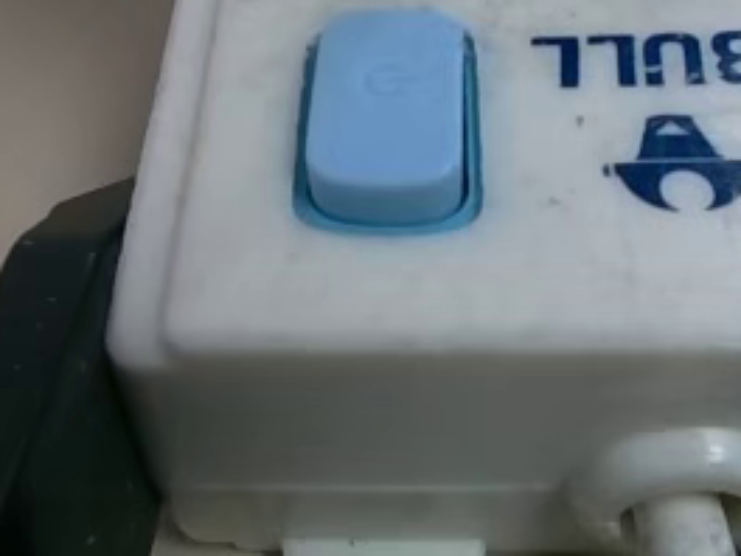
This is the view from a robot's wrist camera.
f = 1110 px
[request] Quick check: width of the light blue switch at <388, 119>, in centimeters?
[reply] Somewhere near 1.1 centimeters.
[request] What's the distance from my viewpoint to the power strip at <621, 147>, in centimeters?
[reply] 7.9 centimeters or so.
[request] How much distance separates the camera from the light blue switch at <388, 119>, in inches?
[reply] I'd estimate 3.0 inches.
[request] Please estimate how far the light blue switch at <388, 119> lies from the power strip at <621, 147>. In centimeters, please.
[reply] Estimated: 1.7 centimeters.
